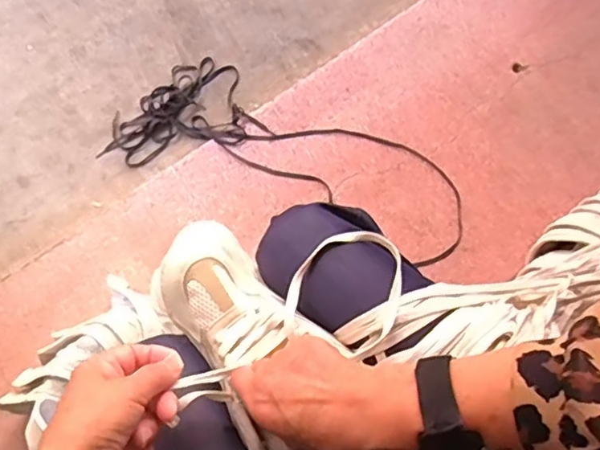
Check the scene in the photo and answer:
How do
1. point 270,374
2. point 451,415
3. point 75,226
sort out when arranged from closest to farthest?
point 451,415 → point 270,374 → point 75,226

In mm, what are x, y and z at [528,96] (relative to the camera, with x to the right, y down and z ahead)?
(412, -232, 1067)

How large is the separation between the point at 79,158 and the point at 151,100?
16.1 cm

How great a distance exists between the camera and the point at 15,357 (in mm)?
878

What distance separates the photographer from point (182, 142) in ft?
3.315

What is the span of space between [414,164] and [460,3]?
357 millimetres

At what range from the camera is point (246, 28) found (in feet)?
3.607

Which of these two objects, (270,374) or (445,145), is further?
(445,145)

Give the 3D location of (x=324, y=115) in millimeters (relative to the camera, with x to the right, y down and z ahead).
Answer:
(44, -193, 1028)

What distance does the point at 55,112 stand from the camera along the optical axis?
1043 mm

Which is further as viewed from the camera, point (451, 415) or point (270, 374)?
point (270, 374)

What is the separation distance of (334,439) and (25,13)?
1.089m

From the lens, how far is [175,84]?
104.9 centimetres

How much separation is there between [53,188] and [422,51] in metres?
0.703

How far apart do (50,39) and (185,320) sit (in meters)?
0.849

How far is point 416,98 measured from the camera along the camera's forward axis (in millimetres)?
1044

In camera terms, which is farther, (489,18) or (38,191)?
(489,18)

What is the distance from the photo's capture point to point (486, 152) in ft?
3.350

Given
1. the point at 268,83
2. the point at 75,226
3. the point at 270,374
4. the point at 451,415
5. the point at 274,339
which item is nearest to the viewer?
the point at 451,415

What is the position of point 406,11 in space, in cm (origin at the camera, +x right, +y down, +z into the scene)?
(20.2, -40.5, 111.6)

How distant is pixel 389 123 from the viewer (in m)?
1.025

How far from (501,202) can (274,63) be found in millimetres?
472

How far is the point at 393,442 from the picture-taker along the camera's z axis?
0.354m
